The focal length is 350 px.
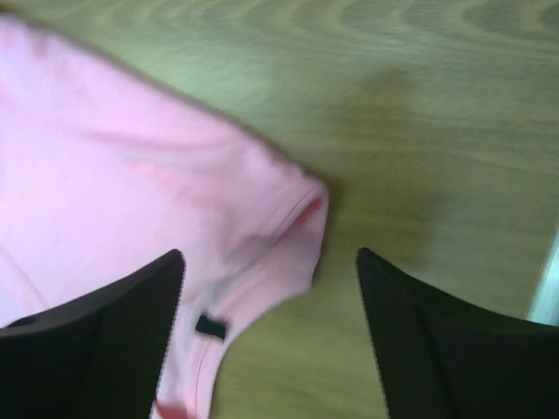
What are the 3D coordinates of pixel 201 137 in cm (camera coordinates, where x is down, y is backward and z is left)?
(-3.9, -17.9, 4.1)

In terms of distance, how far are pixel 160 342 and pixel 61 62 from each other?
0.162 m

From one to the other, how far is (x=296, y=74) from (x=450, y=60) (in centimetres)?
6.5

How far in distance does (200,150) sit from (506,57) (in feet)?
0.468

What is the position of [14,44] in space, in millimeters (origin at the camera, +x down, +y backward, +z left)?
(-93, -190, 148)

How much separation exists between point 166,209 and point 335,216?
0.096 meters

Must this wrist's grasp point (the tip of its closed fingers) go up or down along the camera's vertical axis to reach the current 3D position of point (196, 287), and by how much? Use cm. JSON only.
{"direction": "down", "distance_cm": 2.6}

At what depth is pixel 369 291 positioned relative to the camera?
0.133 m

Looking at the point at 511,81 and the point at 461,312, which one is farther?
the point at 511,81

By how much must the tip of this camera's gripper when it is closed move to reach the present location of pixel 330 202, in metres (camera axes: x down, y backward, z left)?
(-0.024, -0.023, -0.030)

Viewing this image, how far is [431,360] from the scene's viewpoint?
78mm

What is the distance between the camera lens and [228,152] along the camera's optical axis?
17.7 centimetres

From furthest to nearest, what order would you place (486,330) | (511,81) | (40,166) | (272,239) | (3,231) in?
(3,231) > (40,166) > (272,239) > (511,81) > (486,330)

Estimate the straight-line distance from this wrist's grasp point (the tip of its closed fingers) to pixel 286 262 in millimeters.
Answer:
40

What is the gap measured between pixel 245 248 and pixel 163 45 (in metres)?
0.111

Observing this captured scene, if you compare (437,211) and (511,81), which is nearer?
(511,81)

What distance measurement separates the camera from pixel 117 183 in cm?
20.0

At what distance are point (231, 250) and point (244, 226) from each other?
1.7 cm

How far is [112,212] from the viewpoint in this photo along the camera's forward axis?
20.7 centimetres

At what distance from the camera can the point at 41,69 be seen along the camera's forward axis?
191mm

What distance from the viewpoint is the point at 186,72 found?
17.1 centimetres

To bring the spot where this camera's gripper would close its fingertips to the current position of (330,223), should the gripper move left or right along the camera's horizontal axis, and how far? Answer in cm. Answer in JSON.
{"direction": "right", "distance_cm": 3.0}

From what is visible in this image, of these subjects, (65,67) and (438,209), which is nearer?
(438,209)

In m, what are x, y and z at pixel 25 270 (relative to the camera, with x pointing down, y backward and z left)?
(0.041, -0.241, 0.180)

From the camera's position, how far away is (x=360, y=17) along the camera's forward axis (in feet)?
0.475

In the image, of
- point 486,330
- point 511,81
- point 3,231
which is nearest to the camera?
point 486,330

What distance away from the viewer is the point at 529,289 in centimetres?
16.0
